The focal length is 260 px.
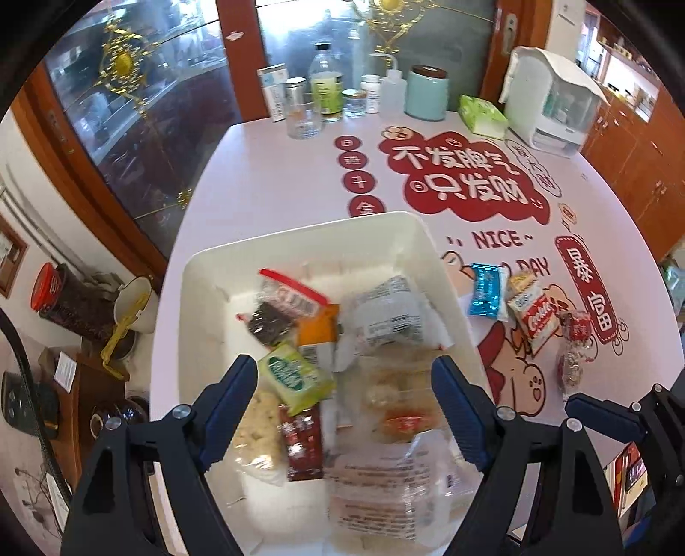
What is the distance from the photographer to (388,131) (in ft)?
1.573

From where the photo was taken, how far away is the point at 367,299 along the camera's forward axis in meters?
0.233

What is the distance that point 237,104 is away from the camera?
49.6 cm

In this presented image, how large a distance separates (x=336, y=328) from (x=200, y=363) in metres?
0.138

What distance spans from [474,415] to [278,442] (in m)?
0.187

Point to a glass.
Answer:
(304, 124)

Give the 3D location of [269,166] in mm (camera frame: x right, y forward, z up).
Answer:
(-131, 429, 225)

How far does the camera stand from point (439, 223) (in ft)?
1.138

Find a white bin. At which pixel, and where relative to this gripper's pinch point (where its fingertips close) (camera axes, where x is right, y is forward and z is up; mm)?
[300, 231], offset (-37, 108, 89)

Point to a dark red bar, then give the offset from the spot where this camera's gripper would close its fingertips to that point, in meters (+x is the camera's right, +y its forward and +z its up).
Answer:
(302, 441), offset (-0.033, 0.069, -0.096)

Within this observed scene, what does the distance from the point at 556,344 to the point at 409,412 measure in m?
0.227

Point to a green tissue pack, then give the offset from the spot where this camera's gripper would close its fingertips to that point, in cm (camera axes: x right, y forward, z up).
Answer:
(482, 116), offset (32.9, 31.7, 44.0)

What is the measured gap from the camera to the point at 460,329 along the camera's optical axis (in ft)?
0.635

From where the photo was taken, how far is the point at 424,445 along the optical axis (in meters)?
0.158

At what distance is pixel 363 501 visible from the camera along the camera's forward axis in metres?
0.146

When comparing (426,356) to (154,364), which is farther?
(154,364)

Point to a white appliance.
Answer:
(552, 107)

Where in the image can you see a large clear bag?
(385, 483)

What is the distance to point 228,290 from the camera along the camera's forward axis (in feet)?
0.934

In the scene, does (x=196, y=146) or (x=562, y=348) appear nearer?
(x=562, y=348)

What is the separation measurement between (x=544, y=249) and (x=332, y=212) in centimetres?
34.0

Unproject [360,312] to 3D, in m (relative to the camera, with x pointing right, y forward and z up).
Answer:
(0.017, 0.231, -0.020)

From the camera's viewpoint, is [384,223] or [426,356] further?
[384,223]
